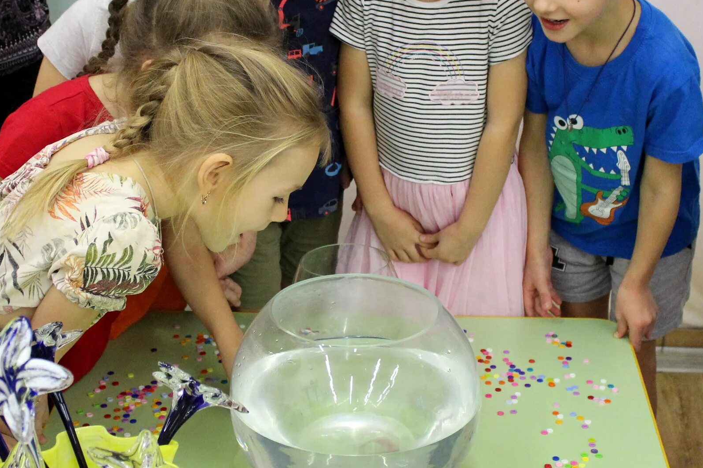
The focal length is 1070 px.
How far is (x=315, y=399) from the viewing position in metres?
1.07

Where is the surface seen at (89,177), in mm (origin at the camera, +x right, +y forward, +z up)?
(-269, 1086, 58)

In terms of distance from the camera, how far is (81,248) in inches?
41.2

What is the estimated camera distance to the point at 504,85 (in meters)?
1.60

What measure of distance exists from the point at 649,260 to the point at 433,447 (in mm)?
701

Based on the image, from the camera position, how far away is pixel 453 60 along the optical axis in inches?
63.1

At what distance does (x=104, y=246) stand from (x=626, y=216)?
35.0 inches

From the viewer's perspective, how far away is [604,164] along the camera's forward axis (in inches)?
62.4

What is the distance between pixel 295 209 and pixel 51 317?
717 mm

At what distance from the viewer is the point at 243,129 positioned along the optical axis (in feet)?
3.58

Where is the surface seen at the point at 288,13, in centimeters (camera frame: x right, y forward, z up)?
(-10, 165, 34)

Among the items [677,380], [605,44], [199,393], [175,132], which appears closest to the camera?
[199,393]

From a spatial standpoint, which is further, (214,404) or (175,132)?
(175,132)

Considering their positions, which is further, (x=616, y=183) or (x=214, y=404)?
(x=616, y=183)

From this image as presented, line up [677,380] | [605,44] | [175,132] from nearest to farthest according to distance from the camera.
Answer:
[175,132], [605,44], [677,380]

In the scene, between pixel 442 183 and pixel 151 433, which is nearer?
pixel 151 433

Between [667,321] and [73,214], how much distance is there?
3.46ft

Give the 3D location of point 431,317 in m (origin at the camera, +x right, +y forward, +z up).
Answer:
(0.08, 1.06, -0.08)

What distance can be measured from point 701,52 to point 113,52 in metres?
1.46

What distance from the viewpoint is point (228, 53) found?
1099 mm

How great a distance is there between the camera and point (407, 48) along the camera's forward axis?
161 cm

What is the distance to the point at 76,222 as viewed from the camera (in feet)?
3.49

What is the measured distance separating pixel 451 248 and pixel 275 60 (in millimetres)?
637
